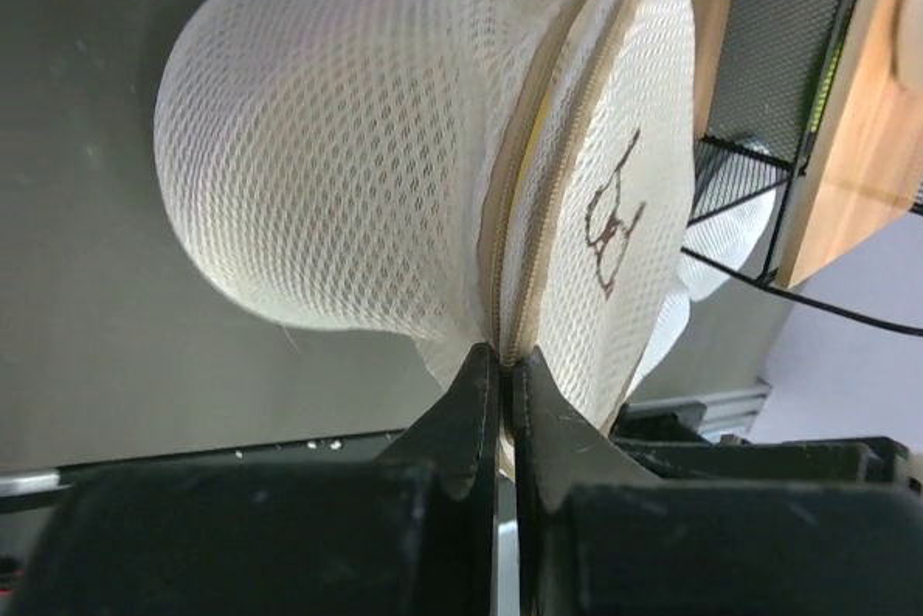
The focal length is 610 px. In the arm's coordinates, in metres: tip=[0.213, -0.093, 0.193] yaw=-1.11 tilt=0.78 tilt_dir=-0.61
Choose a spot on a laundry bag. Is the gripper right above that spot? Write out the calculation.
Laundry bag: pixel (428, 143)
Spot straight below the gripper: (466, 328)
Gap right in the image ≈ 0.000 m
Gap up in the image ≈ 0.048 m
Image right, in the arm's axes = (cos(yaw), sin(yaw)) = (cos(-1.11), sin(-1.11)) = (0.445, -0.896)
Image up, in the arm's axes = (-sin(yaw), cos(yaw)) = (0.896, 0.445)
Move = gap right × image right + gap up × image up = 0.000 × (0.445, -0.896) + 0.048 × (0.896, 0.445) = (0.043, 0.021) m
Goal = tip + move = (0.213, -0.093) + (0.043, 0.021) = (0.256, -0.072) m
Distance to move = √(0.043² + 0.021²) = 0.048 m
Lined up (within 0.02 m)? 0.048 ≥ 0.02, so no
